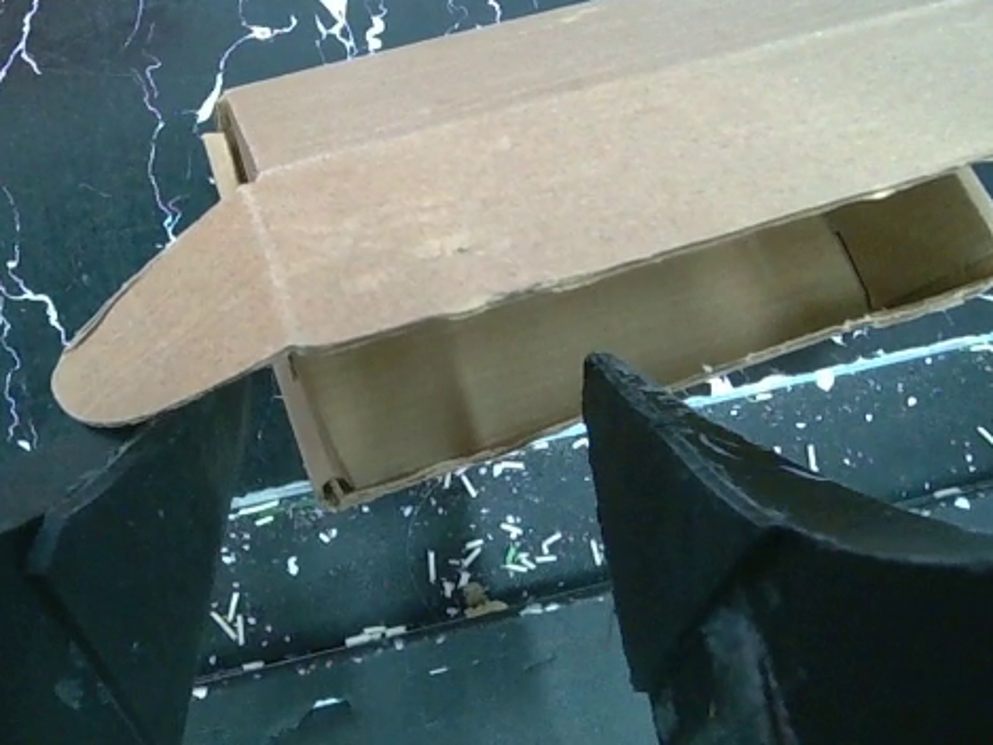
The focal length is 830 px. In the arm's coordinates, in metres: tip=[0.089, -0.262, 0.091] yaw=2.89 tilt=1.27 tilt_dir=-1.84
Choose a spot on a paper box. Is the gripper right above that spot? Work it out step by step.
Paper box: at (587, 221)
Going straight down, the gripper lands at: (409, 375)
Error right in the picture ≈ 0.017 m
Error up in the picture ≈ 0.004 m
Picture right, in the arm's axes = (cos(yaw), sin(yaw)) = (cos(2.89), sin(2.89)) = (-0.969, 0.249)
Picture up, in the arm's axes = (-sin(yaw), cos(yaw)) = (-0.249, -0.969)
Move = error right × picture right + error up × picture up = 0.017 × (-0.969, 0.249) + 0.004 × (-0.249, -0.969) = (-0.017, 0.000) m
Goal = tip + move = (0.089, -0.262) + (-0.017, 0.000) = (0.072, -0.262) m
Length of the move = √((-0.017)² + 0.000²) = 0.017 m
Lined up (within 0.02 m)? 0.017 < 0.02, so yes
